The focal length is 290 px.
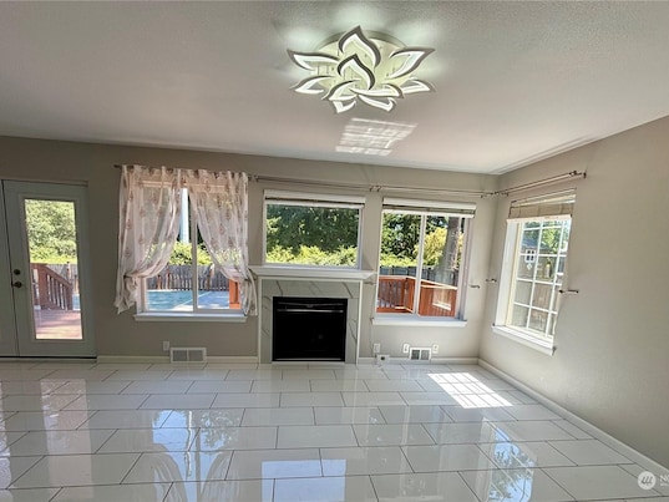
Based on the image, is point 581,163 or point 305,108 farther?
point 581,163

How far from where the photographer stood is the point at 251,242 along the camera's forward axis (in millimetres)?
3419

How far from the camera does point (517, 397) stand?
2.97 meters

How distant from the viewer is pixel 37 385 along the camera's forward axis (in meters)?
2.71

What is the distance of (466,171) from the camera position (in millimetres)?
3644

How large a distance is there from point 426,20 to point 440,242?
2.94m

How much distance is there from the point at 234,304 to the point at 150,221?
133cm

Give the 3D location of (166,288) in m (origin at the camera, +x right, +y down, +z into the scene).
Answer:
(-2.00, 0.44, 3.44)

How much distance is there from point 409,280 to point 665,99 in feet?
8.73

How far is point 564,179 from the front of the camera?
9.09 ft

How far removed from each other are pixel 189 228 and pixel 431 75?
115 inches

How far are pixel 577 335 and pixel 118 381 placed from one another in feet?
14.1

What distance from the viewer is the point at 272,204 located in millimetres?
3457

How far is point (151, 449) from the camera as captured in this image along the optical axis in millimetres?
1970

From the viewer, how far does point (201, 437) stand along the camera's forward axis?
83.2 inches

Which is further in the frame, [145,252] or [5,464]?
[145,252]

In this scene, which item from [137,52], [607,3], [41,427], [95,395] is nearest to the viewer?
[607,3]

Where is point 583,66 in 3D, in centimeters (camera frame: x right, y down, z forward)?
(127, -94, 152)

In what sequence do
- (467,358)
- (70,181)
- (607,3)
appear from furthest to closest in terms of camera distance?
(467,358), (70,181), (607,3)

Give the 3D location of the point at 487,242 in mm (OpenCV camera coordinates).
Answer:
(1930, -112, 3753)

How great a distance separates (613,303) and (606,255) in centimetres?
37

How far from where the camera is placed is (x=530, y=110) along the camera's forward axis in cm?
201

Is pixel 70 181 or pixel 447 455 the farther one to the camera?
pixel 70 181
